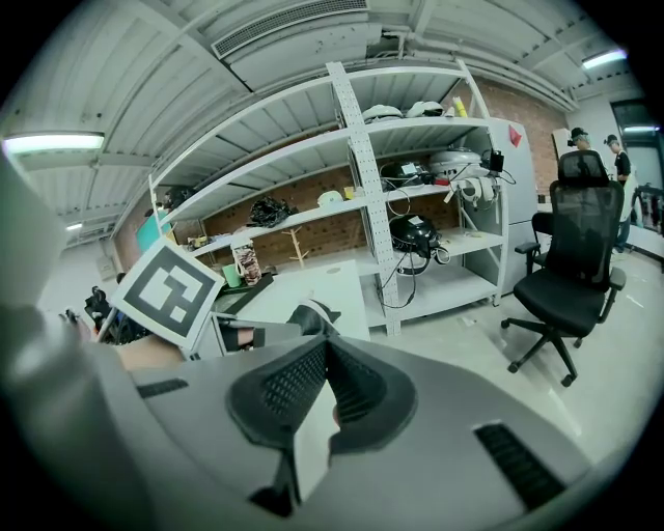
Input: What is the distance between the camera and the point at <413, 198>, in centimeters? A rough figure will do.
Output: 138cm
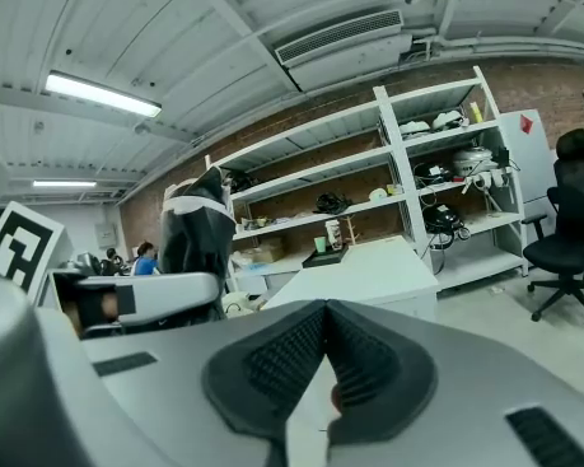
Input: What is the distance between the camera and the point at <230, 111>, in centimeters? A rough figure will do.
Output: 262cm
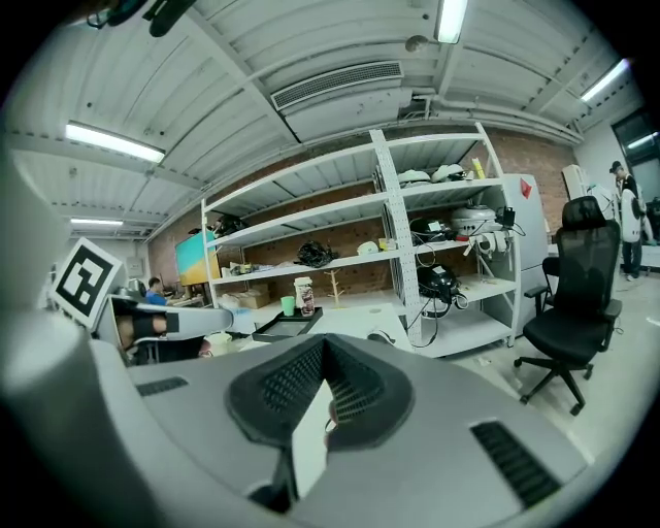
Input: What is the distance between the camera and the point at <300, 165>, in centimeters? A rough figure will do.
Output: 115cm
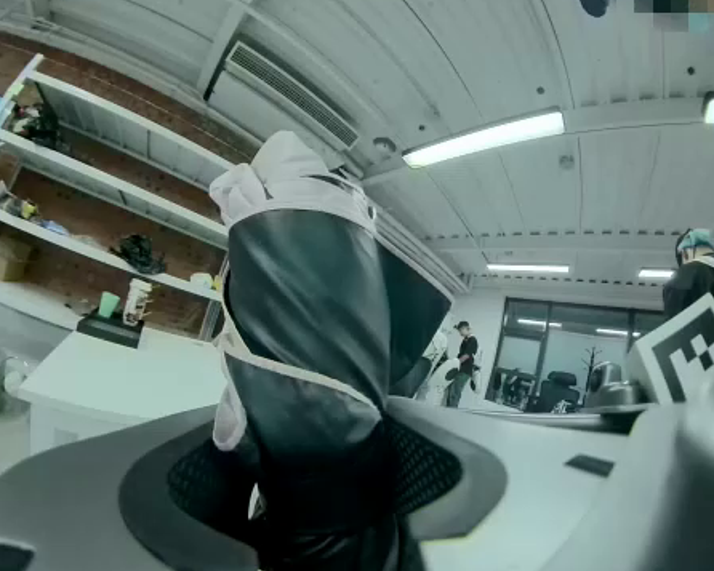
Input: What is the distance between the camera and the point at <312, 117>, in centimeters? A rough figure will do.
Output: 170cm
